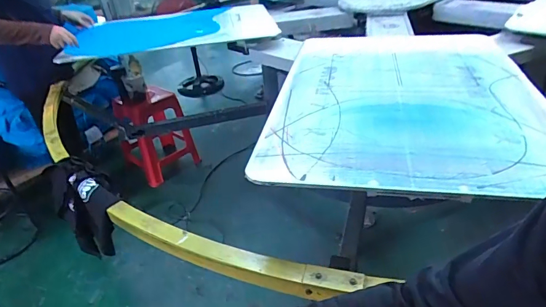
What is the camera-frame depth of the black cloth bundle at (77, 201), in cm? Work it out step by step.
Edges: (57, 162), (113, 255)
Actual span across the view ≈ 29.4 cm
Span in the image = √((113 - 57)² + (255 - 162)²) = 109 px
Focal length ≈ 380 px
Distance from the camera = focal length × actual span / span in the image = 380 × 29.4 / 109 = 102.5 cm
